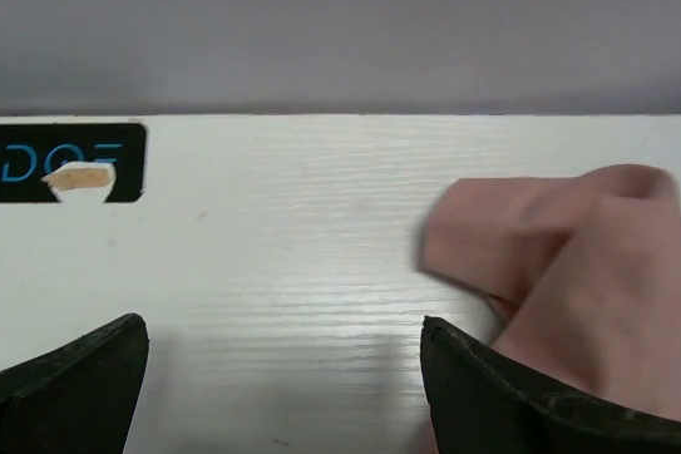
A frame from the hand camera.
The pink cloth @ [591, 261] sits 9.3 cm from the gripper's fingertips.
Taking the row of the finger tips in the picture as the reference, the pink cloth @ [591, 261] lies above it.
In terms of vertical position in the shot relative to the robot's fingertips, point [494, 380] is further down.
